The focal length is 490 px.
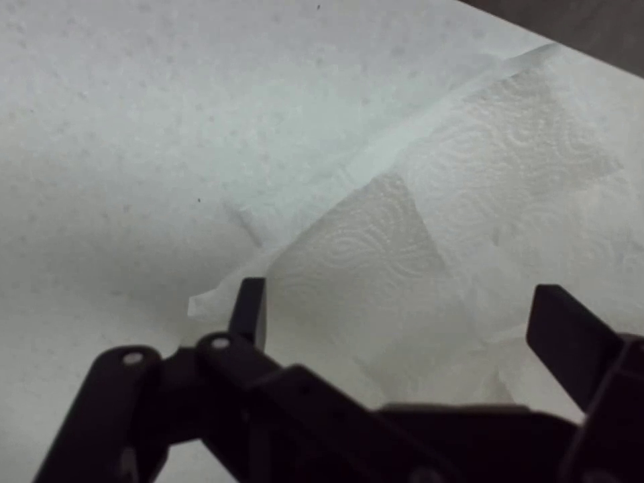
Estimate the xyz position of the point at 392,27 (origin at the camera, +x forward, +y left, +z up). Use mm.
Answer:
(220, -31, 95)

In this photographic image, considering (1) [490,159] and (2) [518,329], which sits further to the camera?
(2) [518,329]

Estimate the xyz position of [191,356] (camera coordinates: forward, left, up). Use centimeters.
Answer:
(11.5, 3.1, -2.7)

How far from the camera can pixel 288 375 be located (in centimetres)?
9.6

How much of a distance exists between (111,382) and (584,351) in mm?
117

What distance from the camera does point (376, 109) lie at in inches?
9.22

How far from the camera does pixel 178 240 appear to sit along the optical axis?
10.44 inches

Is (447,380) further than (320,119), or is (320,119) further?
(447,380)

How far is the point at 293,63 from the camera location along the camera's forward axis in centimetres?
22.8

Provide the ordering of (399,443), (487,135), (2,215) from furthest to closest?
(2,215), (487,135), (399,443)

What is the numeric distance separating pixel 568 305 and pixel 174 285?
0.20m

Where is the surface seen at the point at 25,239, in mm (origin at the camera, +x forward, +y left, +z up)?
(269, 165, 1)

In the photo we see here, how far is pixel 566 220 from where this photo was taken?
0.793 ft

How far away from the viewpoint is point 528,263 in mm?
251

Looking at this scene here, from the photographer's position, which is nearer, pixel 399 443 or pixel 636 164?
pixel 399 443

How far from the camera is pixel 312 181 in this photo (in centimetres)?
24.9

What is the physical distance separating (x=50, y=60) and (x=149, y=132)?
55 millimetres

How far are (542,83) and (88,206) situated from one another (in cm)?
23.3

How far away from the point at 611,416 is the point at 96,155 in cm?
24.3

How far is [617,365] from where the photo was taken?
4.18 inches

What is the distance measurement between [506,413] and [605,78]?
0.19m

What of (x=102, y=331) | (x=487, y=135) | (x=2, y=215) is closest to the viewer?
(x=487, y=135)

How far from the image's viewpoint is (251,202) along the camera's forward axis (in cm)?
25.5
